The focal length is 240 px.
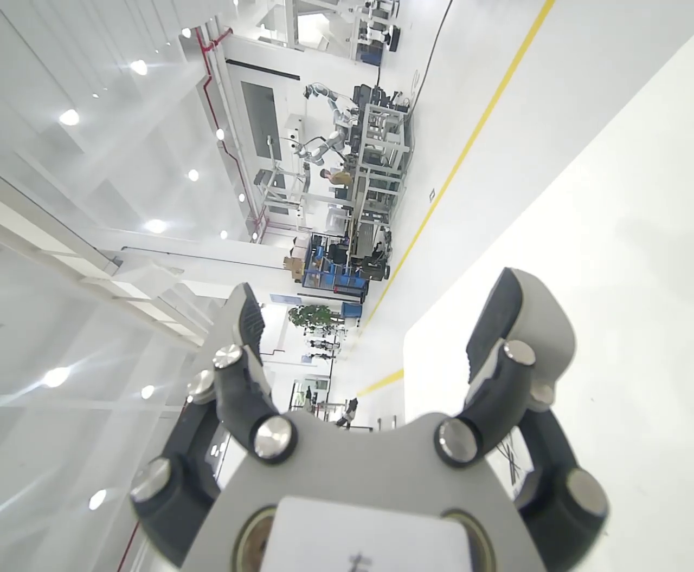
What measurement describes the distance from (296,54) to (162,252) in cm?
507.4

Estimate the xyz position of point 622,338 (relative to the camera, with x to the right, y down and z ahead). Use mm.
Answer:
(237, 66, 225)

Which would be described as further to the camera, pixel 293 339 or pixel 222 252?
pixel 293 339

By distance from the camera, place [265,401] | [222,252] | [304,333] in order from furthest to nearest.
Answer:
1. [304,333]
2. [222,252]
3. [265,401]

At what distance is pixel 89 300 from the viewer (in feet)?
12.74

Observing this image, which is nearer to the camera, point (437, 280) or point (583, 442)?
point (583, 442)

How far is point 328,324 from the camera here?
21.672 ft

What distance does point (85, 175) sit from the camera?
319.7 centimetres

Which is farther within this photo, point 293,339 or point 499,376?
point 293,339

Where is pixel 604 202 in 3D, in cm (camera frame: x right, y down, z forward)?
(25.2, -7.0, 25.8)

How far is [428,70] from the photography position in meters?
3.61

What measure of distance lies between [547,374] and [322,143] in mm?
4646

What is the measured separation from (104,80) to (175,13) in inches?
62.51

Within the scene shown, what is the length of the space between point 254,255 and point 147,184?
2.25 meters

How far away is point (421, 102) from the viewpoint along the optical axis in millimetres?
3838

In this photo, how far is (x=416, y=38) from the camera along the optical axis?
13.951 feet

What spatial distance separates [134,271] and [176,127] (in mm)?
2807

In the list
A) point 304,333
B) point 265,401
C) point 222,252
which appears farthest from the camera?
point 304,333

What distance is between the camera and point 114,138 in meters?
3.46

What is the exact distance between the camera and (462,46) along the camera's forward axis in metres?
2.46

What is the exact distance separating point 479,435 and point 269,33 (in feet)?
24.69

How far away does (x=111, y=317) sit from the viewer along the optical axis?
4248 millimetres

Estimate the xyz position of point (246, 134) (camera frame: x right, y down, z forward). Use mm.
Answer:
(-3010, -3323, 5995)
